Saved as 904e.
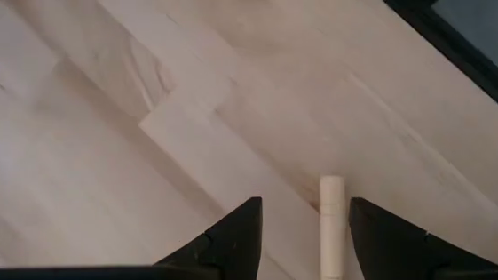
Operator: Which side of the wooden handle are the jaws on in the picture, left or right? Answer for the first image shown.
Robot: left
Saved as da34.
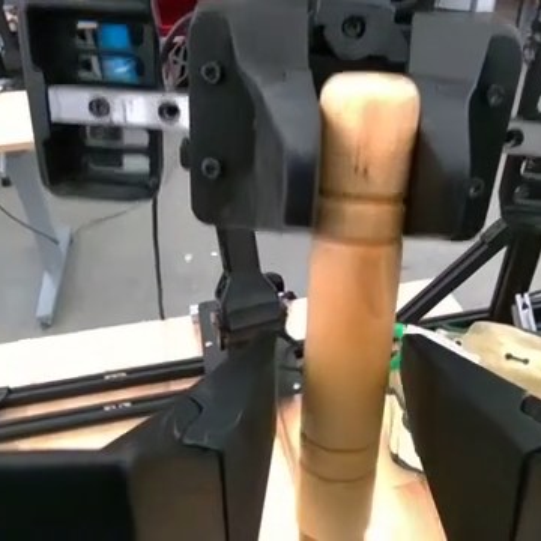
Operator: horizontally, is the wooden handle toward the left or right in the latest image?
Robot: right
